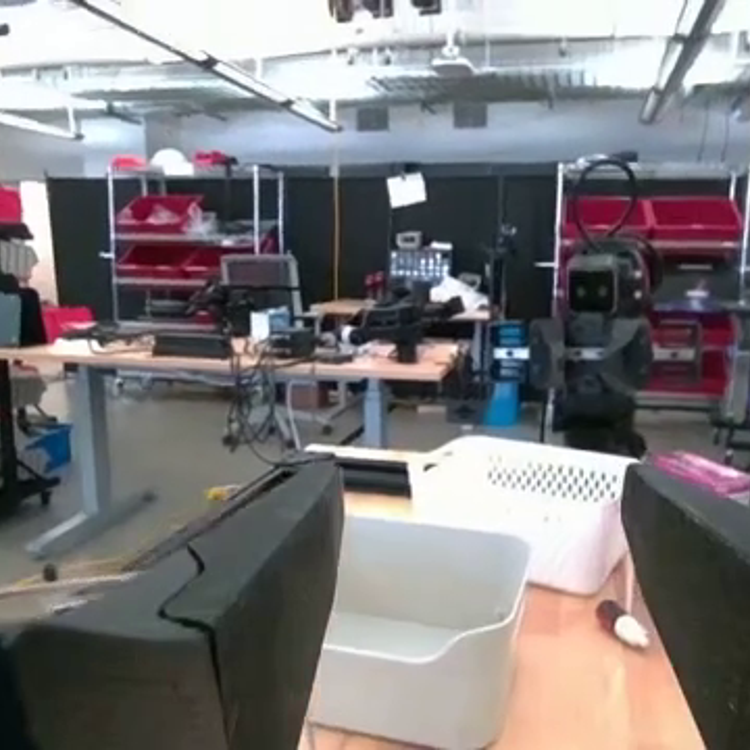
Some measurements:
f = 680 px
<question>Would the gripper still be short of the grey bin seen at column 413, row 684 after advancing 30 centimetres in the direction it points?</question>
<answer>No.</answer>
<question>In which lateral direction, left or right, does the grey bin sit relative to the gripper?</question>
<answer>Left.</answer>
